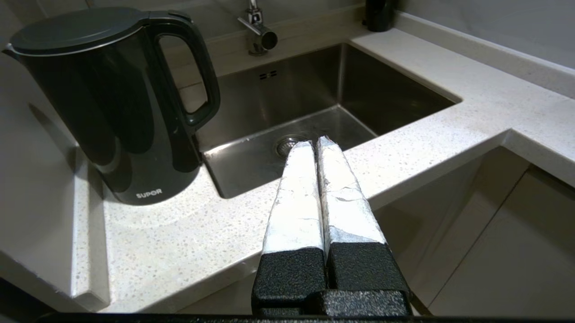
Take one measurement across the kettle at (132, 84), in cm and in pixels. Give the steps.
Actual span ≈ 18.6 cm
Opposite edges: (71, 133), (200, 32)
Apparent span = √((200 - 71)² + (133 - 32)²) = 164 px
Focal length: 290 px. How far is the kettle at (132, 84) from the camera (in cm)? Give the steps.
Depth = focal length · actual span / apparent span = 290 · 18.6 / 164 = 32.9 cm
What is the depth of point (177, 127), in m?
0.387
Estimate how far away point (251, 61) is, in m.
0.760
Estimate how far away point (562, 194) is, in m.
0.479
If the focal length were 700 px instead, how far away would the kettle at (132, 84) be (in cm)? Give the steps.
Depth = focal length · actual span / apparent span = 700 · 18.6 / 164 = 79.4 cm
